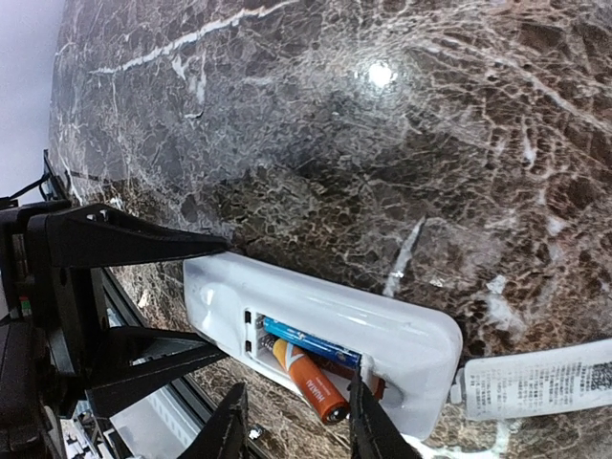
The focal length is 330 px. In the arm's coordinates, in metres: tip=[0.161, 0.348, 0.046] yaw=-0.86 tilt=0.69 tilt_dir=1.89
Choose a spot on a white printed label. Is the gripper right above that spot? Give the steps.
White printed label: pixel (535, 378)
Where the gripper would land: (311, 385)
Offset right in the picture ≈ 0.069 m
Offset up in the picture ≈ 0.009 m
Picture right, in the arm's axes = (cos(yaw), sin(yaw)) = (cos(-0.86), sin(-0.86)) = (0.652, -0.758)
Picture up, in the arm's axes = (-sin(yaw), cos(yaw)) = (0.758, 0.652)
Move = offset right * picture right + offset up * picture up = 0.069 * (0.652, -0.758) + 0.009 * (0.758, 0.652) = (0.052, -0.046) m
Target = tip + move = (0.161, 0.348) + (0.052, -0.046) = (0.213, 0.302) m
Distance to move = sqrt(0.052^2 + (-0.046)^2) = 0.069 m
Lined up (within 0.02 m)? 0.069 >= 0.02, so no
